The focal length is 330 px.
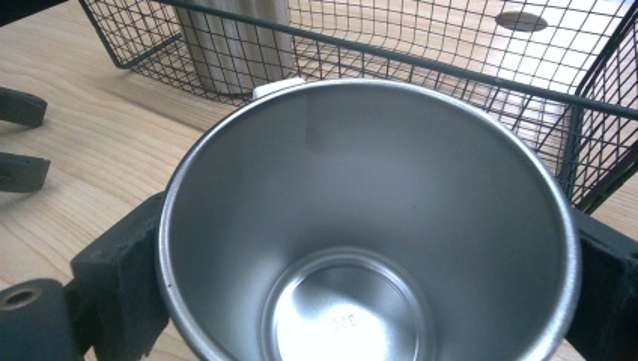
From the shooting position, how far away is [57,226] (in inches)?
7.71

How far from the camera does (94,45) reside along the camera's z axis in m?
0.356

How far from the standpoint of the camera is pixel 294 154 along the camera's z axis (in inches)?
3.88

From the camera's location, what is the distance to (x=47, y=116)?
0.272 m

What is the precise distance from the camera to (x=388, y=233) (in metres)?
0.112

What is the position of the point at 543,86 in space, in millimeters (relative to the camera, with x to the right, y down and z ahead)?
(184, -76, 265)

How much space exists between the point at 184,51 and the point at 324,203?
0.956ft

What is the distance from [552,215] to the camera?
0.220 feet

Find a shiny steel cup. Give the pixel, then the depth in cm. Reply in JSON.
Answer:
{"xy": [361, 226], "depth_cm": 11.5}

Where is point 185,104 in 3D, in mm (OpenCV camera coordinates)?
(-110, -63, 271)

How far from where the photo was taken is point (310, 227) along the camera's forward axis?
114 mm

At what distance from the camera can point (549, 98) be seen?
12.8 centimetres

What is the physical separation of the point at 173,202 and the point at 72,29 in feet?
1.486

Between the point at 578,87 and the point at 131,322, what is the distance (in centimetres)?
31.8

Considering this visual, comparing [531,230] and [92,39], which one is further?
[92,39]

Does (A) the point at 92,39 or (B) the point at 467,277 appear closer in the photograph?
(B) the point at 467,277

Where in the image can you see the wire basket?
(452, 63)
